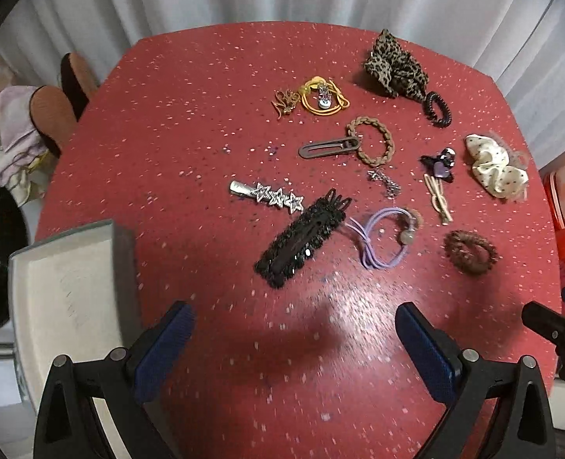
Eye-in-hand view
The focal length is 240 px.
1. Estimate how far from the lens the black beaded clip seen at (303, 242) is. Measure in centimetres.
~18.4 centimetres
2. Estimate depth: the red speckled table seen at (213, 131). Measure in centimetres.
~22.9 centimetres
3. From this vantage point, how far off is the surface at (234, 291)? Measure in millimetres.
~183 millimetres
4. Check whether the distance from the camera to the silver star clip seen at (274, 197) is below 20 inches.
yes
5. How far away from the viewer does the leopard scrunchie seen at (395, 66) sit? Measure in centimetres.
~22.9 centimetres
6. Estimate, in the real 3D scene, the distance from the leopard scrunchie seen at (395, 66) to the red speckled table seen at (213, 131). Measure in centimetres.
~23.4 centimetres
